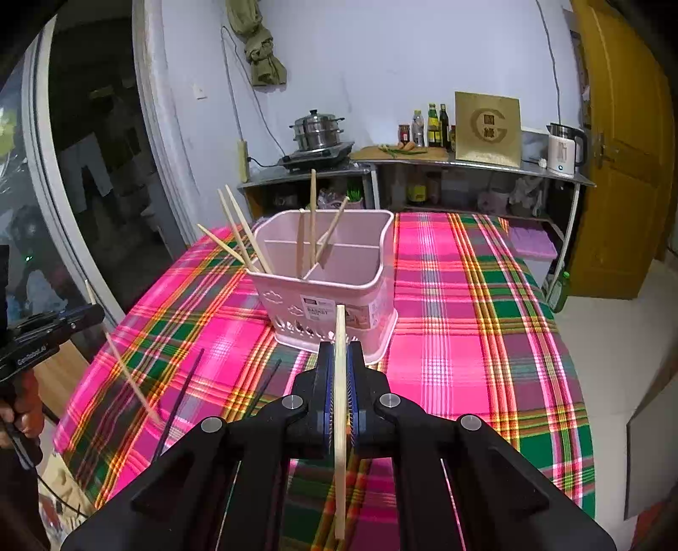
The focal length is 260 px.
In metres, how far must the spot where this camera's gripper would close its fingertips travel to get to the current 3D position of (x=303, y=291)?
0.130

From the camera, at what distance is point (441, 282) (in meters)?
0.372

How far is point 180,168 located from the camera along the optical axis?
38.94 inches

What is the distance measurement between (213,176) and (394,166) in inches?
38.01

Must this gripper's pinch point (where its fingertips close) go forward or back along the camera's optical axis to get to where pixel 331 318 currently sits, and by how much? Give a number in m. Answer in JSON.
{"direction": "forward", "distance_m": 0.132}

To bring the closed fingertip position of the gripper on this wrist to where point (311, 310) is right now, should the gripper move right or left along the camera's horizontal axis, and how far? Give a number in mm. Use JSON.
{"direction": "left", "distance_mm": 28}

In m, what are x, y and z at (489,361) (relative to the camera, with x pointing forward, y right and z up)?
(0.248, 0.171, -0.087)

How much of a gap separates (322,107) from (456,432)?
1.717m

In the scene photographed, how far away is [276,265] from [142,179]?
3089 millimetres

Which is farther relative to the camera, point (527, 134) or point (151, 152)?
point (151, 152)

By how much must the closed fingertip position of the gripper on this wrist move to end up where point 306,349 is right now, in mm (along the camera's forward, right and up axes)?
(183, -39, -44)

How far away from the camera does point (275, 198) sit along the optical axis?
1440 millimetres

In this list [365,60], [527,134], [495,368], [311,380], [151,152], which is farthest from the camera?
[365,60]

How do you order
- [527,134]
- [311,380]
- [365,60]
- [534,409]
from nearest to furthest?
[311,380]
[534,409]
[527,134]
[365,60]

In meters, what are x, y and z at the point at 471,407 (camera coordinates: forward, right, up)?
(0.213, 0.133, -0.122)

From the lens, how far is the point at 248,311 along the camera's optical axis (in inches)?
15.42

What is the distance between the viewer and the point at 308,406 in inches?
3.05

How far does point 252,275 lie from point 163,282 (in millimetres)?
412

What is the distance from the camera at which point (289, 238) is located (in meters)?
0.331

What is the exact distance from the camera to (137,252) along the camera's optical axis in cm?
241.4

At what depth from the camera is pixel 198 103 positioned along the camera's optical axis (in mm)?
919

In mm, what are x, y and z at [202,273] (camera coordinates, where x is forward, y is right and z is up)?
(521, -297, 25)

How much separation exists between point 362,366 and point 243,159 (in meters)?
1.449

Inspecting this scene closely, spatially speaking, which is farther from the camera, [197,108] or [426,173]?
[426,173]

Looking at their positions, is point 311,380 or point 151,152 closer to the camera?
point 311,380

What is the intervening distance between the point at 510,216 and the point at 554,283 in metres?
0.445

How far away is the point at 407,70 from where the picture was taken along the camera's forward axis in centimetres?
105.0
